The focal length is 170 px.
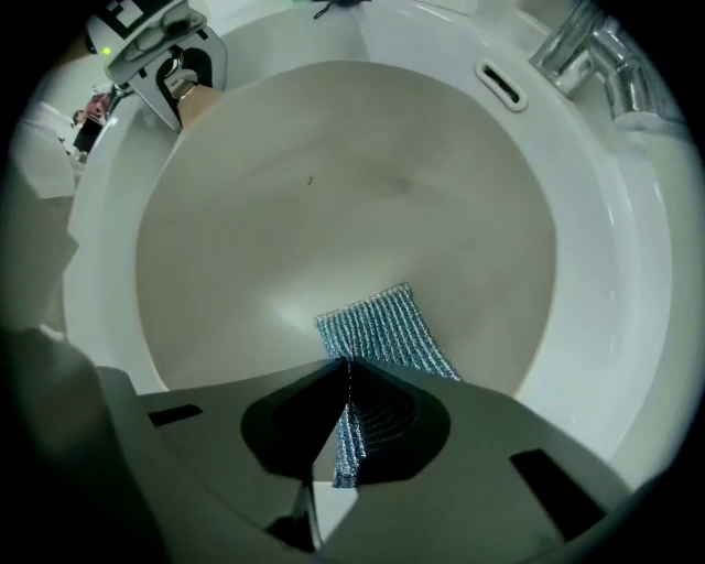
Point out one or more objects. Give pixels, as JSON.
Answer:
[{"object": "blue-grey mesh scrubber", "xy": [386, 328]}]

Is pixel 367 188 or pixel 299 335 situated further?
pixel 367 188

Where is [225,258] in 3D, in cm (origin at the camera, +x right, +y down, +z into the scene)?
(-12.6, -2.0, 14.0)

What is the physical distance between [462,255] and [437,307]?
47 mm

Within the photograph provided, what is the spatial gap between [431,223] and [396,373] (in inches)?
4.82

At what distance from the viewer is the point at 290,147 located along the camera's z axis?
0.472 ft

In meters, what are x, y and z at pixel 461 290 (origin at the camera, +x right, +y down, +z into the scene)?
(0.084, 0.009, 0.117)

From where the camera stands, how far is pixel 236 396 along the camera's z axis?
1.98 inches

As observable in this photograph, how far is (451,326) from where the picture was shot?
0.113 m

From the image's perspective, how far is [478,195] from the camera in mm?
116

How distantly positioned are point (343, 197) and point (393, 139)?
80 mm

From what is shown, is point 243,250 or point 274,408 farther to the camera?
point 243,250

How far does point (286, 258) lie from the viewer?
0.477ft

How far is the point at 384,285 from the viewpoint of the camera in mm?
131

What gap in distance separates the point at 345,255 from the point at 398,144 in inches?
4.87

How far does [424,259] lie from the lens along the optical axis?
0.130 metres

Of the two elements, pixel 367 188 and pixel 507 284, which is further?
pixel 367 188

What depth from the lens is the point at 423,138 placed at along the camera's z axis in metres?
0.126
